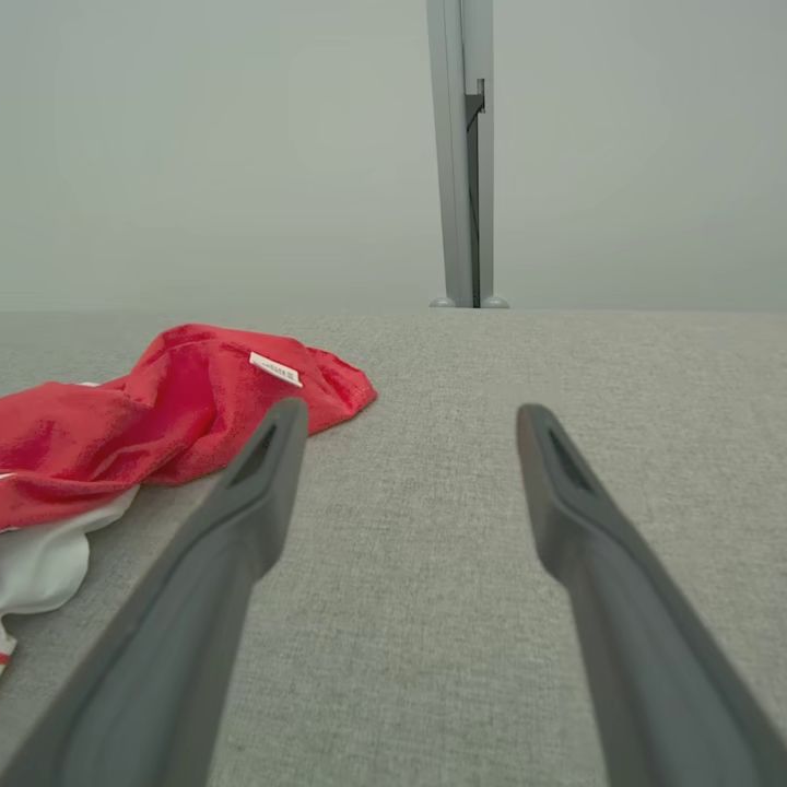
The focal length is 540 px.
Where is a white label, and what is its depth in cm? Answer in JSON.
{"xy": [261, 362], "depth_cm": 26.0}
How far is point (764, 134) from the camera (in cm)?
53.9
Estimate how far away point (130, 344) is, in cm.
40.6
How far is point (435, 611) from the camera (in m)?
0.19
